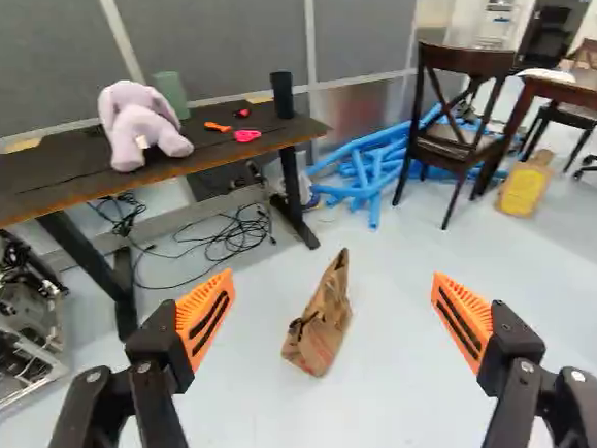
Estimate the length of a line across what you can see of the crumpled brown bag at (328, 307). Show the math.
Real span ≈ 39.6 cm
Edges: (299, 367), (348, 270)
Span in the image = √((348 - 299)² + (367 - 270)²) = 109 px
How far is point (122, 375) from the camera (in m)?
0.11
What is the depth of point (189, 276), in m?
1.22
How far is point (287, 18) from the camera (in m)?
1.18
